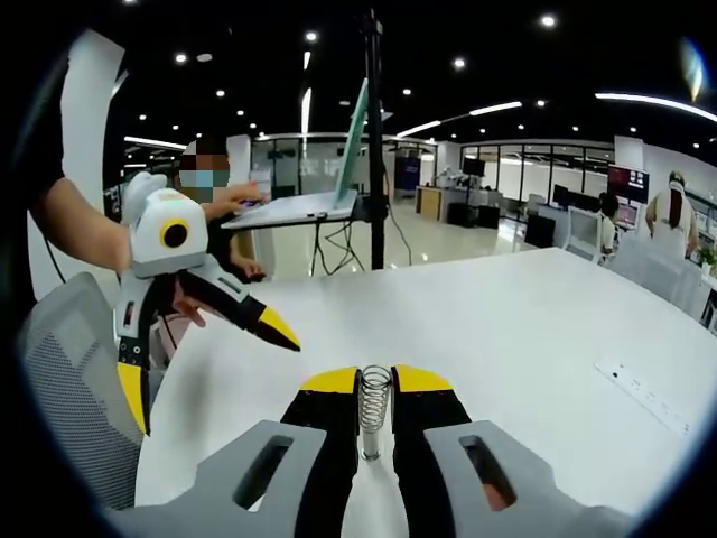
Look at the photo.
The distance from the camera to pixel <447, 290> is 46 cm.
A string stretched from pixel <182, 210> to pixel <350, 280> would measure 39 cm.
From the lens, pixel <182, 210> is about 14 cm away.
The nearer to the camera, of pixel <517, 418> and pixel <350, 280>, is pixel <517, 418>.
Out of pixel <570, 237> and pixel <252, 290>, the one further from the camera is pixel <570, 237>.
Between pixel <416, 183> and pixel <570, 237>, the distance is 418 cm.
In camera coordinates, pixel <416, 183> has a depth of 550 cm.
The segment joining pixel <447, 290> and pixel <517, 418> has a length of 31 cm.
